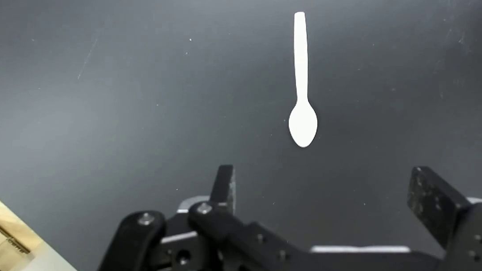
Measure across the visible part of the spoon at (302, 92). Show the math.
Physical size ≈ 14.9 cm
Edge pixels: (302, 12), (302, 147)
Size in pixels = 147 - 12 = 135 px
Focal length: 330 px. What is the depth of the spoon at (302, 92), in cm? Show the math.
Depth = focal length × physical size / size in pixels = 330 × 14.9 / 135 = 36.4 cm
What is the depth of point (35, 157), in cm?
41.6
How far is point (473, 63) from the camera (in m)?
0.34
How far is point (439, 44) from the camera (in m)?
0.34
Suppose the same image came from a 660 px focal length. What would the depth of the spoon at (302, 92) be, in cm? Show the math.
Depth = focal length × physical size / size in pixels = 660 × 14.9 / 135 = 72.8 cm
